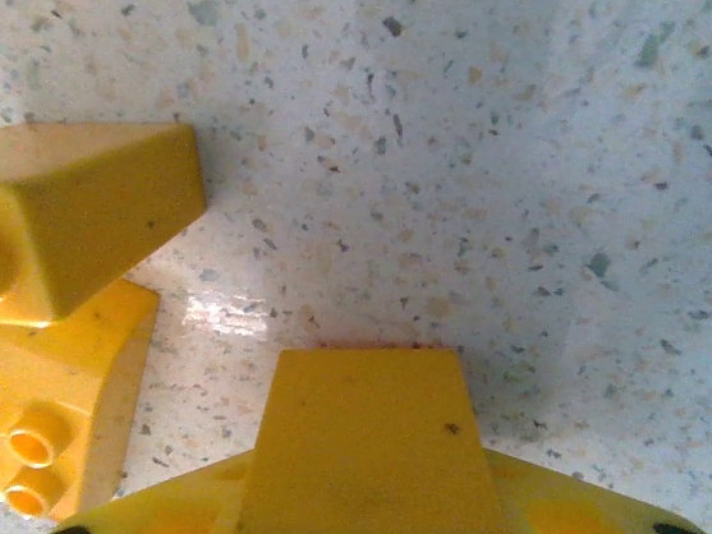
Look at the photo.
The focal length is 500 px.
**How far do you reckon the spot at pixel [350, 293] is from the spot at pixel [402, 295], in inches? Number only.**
0.4

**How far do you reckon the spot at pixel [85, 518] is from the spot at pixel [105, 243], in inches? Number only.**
1.4

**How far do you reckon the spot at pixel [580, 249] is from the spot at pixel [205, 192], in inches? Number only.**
2.5

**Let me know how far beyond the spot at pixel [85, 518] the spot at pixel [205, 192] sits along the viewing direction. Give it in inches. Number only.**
0.9

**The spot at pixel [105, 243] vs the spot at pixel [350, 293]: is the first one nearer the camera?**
yes

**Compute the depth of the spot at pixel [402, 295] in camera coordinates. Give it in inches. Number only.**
3.5

